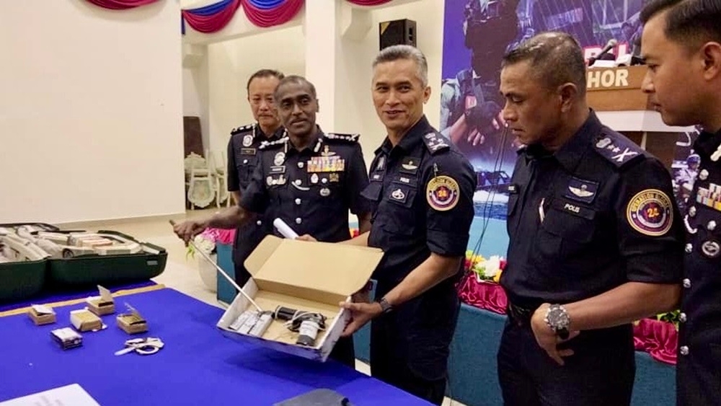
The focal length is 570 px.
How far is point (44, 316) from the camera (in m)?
1.614
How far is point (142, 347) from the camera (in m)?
1.453
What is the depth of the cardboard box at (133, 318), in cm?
156.5
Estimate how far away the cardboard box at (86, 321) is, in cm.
156.8
